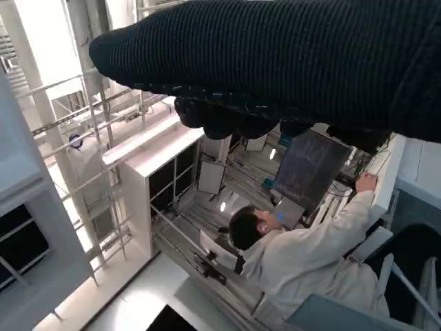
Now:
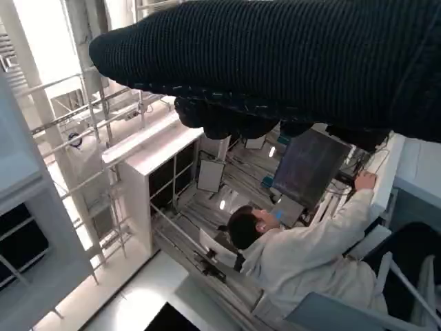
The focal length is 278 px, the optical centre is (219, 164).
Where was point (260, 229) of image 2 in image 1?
[262, 229]
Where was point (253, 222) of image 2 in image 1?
[255, 222]
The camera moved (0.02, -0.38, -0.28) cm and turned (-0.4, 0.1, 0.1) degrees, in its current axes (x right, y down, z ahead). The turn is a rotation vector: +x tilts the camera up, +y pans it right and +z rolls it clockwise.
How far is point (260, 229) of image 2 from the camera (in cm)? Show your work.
In image 1: (262, 229)
Lens distortion: small
Without the rotation = (262, 229) rotated by (0.4, -0.1, -0.1) degrees = (262, 227)
Shift in x = 262 - 260 = 2 px, too small to triangulate
Estimated depth ≈ 117.5 cm
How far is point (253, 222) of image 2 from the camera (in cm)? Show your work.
In image 1: (255, 222)
Lens distortion: small
Without the rotation = (255, 222) rotated by (0.4, -0.1, -0.1) degrees = (255, 220)
Shift in x = 255 - 253 = 2 px, too small to triangulate
Estimated depth ≈ 120.1 cm
